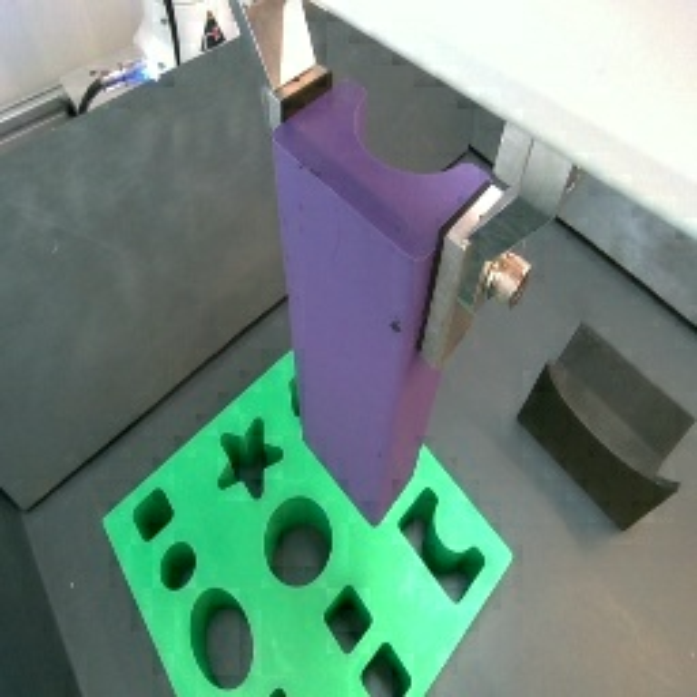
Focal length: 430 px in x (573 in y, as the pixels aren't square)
**Question:** The spot at <303, 205> or the spot at <616, 164>, which one's closer?
**Answer:** The spot at <616, 164>

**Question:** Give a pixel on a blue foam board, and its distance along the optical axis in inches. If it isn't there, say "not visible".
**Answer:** not visible

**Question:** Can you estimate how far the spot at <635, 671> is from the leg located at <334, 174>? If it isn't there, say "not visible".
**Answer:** not visible

**Question:** Where in the image do you see the green board, and how far from the camera (in inches)? If it isn't there, say "not visible".
**Answer:** <300, 559>, 14.3 inches

